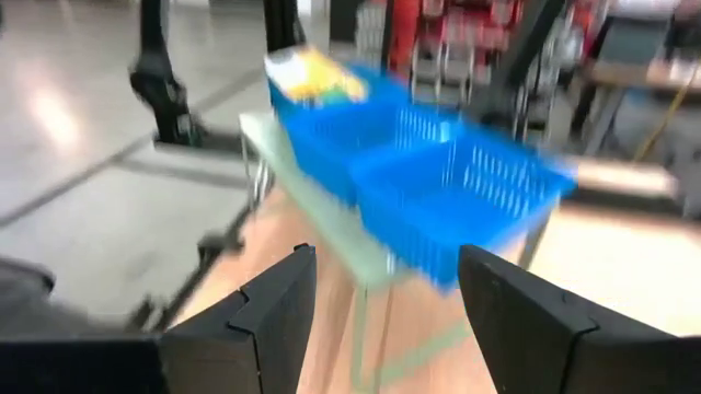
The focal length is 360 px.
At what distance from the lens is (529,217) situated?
24.5cm

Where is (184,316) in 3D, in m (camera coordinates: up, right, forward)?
(-0.130, -0.185, 0.387)

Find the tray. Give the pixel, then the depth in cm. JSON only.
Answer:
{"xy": [439, 164], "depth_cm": 33.8}

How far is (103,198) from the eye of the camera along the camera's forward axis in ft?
6.19

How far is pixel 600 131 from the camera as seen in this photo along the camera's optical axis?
2312 millimetres

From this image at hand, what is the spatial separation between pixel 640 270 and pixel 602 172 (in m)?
0.28

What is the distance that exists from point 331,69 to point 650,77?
1.98 meters

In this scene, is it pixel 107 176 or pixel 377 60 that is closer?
pixel 107 176

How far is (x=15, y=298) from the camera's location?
2.082 ft

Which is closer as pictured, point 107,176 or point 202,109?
point 107,176

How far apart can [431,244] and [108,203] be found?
2104mm

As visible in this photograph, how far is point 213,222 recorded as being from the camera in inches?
69.30

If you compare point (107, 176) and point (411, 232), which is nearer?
point (411, 232)

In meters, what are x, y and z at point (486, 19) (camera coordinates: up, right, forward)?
(0.978, 0.729, 1.901)

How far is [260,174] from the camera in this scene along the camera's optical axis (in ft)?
1.98

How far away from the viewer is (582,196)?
0.61 metres

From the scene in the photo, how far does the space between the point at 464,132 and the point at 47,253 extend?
6.235ft

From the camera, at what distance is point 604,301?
17.26 inches
